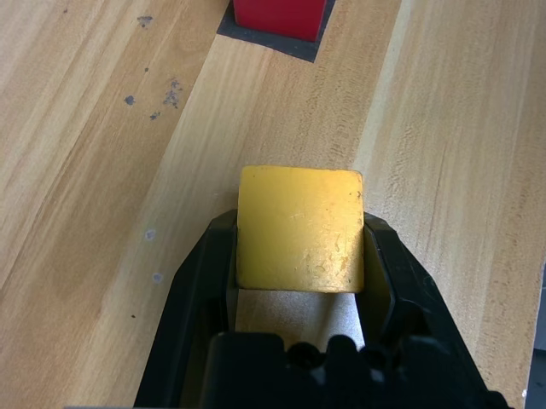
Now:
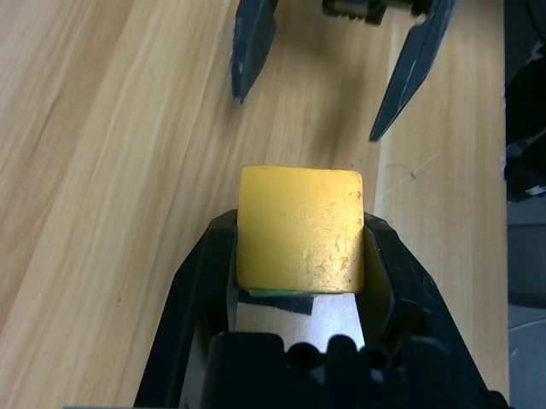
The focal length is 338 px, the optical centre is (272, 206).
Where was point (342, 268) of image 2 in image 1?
moved
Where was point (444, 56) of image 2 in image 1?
out of view
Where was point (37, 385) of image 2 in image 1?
out of view
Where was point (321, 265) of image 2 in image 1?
moved
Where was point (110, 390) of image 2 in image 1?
[34, 108]
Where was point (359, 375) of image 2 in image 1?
on the gripper
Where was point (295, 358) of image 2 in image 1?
on the gripper
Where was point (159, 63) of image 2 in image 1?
out of view
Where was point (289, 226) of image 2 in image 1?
moved
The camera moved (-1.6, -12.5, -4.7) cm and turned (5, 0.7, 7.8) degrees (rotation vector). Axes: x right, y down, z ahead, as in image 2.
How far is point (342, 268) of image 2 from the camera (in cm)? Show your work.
Match in image 1: it moved, so can't triangulate
Depth ~ 9.8 cm
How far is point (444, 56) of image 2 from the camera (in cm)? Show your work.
Match in image 1: out of view, so can't triangulate
Depth ~ 26.8 cm
